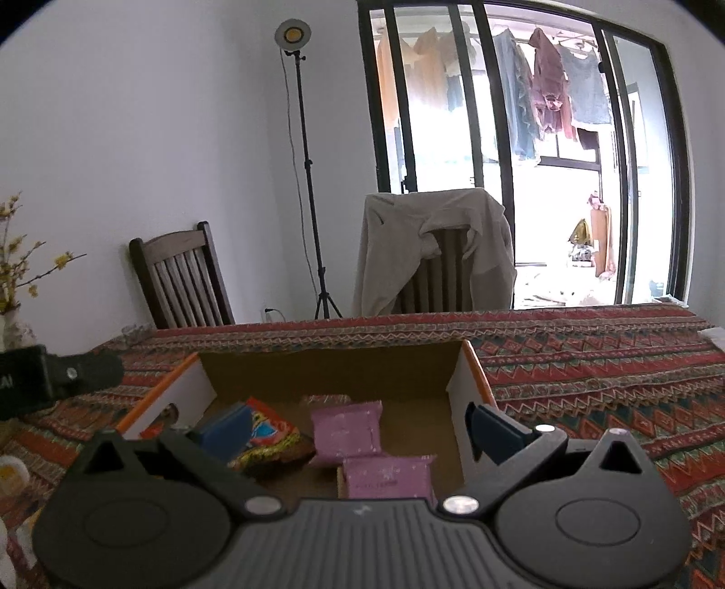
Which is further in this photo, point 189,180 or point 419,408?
point 189,180

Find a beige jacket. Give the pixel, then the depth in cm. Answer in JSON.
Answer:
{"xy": [394, 243], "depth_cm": 111.7}

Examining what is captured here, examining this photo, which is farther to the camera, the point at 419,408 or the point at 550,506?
the point at 419,408

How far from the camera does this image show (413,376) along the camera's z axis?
37.2 cm

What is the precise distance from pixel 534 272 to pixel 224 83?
127.89 inches

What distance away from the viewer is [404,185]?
1816 mm

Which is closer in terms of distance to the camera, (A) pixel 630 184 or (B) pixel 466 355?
(B) pixel 466 355

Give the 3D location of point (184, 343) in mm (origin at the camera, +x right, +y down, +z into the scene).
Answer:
(-366, 32, 618)

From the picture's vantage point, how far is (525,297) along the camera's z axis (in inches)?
114.93

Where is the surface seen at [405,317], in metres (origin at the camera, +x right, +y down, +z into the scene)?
(0.076, -0.018, 0.620)

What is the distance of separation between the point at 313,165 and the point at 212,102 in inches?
28.49

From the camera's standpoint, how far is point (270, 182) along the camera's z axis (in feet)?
5.67

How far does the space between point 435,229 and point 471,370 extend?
861mm

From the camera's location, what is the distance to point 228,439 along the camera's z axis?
10.7cm

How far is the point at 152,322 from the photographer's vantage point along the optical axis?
2.808 ft

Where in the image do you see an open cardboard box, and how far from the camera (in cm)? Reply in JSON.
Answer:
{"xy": [326, 367], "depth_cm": 38.1}

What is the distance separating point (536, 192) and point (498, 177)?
165.5 centimetres

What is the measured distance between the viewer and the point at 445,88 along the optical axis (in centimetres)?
177.8

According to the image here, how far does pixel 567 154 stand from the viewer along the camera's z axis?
2.81 meters

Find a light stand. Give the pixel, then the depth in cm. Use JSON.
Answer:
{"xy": [310, 181], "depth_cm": 156.8}
